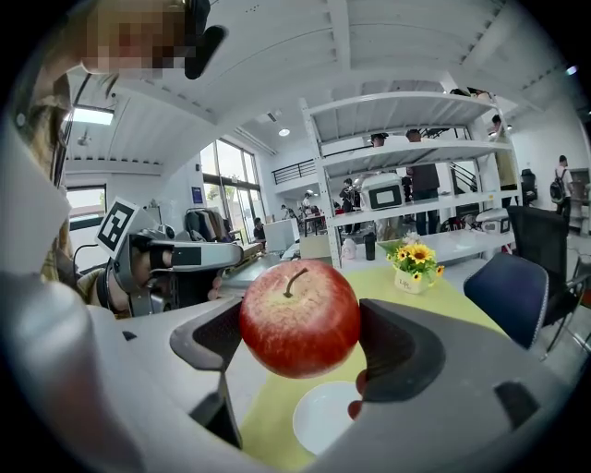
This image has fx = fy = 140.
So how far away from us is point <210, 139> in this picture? 1803 millimeters
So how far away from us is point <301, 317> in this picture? 79 millimeters
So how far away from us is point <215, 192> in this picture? 4205 millimeters
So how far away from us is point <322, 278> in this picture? 99 millimeters
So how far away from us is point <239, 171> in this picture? 5551 millimeters
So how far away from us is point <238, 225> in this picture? 5040 millimeters
